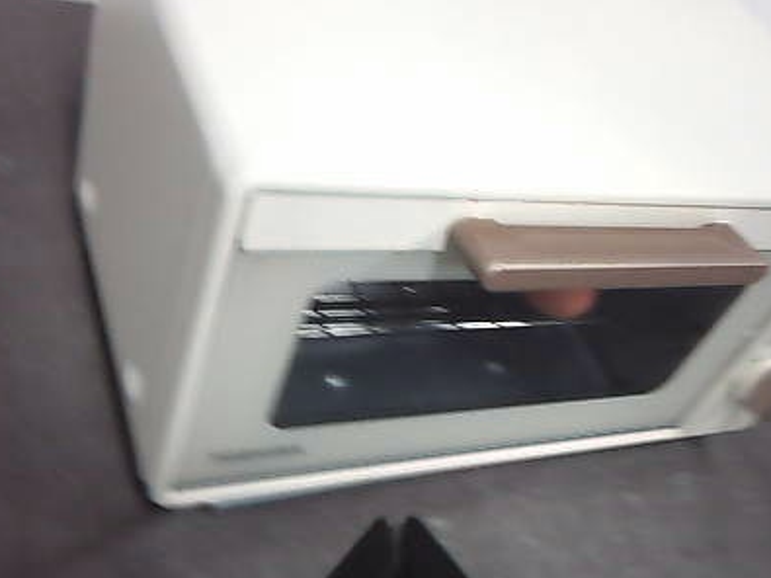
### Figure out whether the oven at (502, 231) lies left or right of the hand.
Right, I think.

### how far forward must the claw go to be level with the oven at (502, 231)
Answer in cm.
Roughly 19.9 centimetres ahead of the tips.

